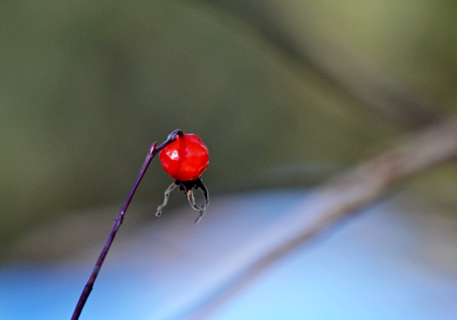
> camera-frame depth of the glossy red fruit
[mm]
134 millimeters
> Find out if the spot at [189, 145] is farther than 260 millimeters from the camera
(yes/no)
no
